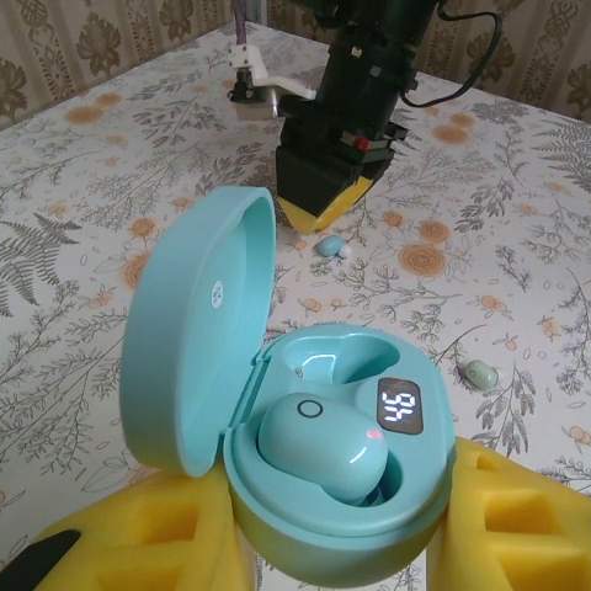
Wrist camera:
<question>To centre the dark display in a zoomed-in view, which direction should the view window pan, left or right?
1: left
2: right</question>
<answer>2</answer>
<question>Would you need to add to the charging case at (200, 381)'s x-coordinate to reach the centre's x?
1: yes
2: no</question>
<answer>1</answer>
